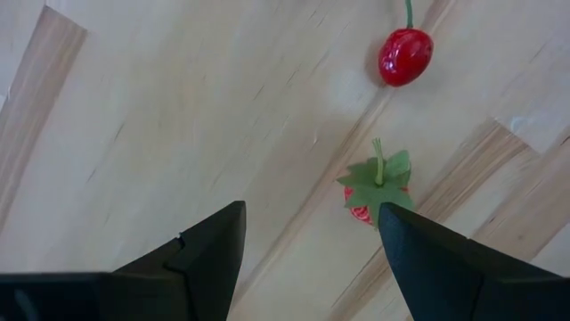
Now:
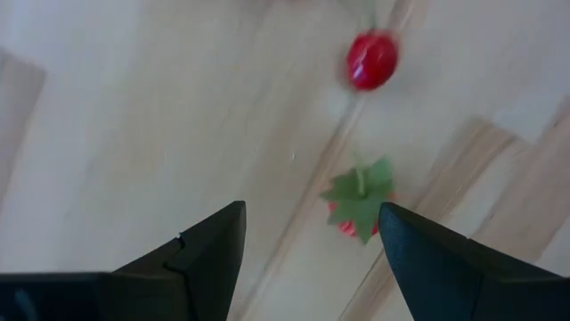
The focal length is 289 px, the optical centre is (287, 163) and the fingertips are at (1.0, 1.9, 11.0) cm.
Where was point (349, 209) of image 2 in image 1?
[364, 196]
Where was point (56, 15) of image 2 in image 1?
out of view
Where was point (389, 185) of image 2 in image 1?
[406, 177]
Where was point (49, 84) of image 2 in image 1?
[88, 46]
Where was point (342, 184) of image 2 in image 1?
[360, 171]
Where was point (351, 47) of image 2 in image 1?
[386, 42]
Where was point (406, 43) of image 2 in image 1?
[437, 43]
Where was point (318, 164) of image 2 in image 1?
[336, 154]
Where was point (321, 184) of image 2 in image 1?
[336, 173]
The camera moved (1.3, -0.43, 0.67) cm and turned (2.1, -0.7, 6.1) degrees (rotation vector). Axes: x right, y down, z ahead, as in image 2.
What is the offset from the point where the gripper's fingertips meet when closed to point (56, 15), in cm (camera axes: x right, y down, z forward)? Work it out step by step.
Same point in image 1: out of view, so can't triangulate
Estimated depth ≈ 13.3 cm
Right of the camera ≈ -10.8 cm
Down from the camera ≈ -6.9 cm
Offset = (right, down, depth) − fingertips = (-10.8, -6.9, 13.3) − (1.0, 1.9, 11.0) = (-11.8, -8.8, 2.3) cm
Between the fingers? no
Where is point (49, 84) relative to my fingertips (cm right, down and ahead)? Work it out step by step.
Same point in image 1: (88, 46)
Lens distortion: small
Corrected for the turn = (88, 46) rotated by (-2.1, 0.7, -6.1) degrees = (85, 80)
Disparity in x = 85 − 49 = 36 px
Pixels from centre = 85 − 287 = -202 px
Depth = (focal length × move right − pixels from centre × move ahead) / disparity = (289 × 1.3 − (-202) × 0.67) / 36 = (375.7 − (-135.34)) / 36 = 511.04 / 36 = 14.2 cm
Right of the camera ≈ -11.9 cm
Down from the camera ≈ -4.0 cm
Offset = (right, down, depth) − fingertips = (-11.9, -4.0, 14.2) − (1.0, 1.9, 11.0) = (-12.9, -5.9, 3.2) cm
Between the fingers? no
